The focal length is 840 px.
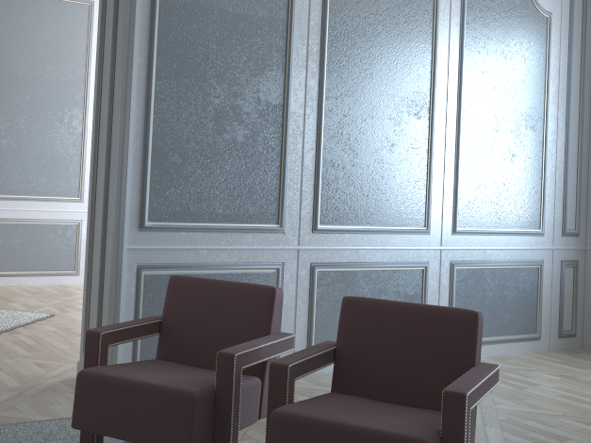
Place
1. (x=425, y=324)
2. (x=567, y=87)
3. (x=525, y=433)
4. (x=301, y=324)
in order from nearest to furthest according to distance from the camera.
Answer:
(x=425, y=324)
(x=525, y=433)
(x=301, y=324)
(x=567, y=87)

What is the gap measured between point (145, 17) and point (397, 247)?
1941mm

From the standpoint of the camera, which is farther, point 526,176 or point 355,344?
point 526,176

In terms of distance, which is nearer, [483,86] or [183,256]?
[183,256]

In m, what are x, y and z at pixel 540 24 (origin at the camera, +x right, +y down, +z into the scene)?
(1.57, -1.27, 5.41)

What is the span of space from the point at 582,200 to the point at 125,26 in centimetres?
341

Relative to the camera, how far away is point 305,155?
438 cm

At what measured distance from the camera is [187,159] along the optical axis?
13.0 feet

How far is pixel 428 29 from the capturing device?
4.84 meters

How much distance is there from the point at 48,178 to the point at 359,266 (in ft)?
12.2

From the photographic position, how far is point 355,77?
455 cm

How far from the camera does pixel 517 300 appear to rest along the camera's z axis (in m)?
5.40

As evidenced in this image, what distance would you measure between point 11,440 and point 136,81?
1653 mm

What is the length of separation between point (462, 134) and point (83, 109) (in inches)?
149

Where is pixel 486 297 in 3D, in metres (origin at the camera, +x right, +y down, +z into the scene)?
(1.16, 0.45, 5.24)

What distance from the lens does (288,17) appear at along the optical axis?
14.0 ft

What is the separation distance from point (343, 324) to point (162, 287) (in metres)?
1.39

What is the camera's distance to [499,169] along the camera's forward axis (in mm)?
5250

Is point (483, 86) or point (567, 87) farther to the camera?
point (567, 87)

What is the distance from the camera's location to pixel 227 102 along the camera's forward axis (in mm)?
4085

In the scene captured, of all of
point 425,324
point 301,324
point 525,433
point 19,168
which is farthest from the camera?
point 19,168

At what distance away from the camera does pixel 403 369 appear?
8.82 ft

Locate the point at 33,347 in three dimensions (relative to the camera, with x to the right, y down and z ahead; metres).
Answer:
(-1.48, 0.71, 4.69)
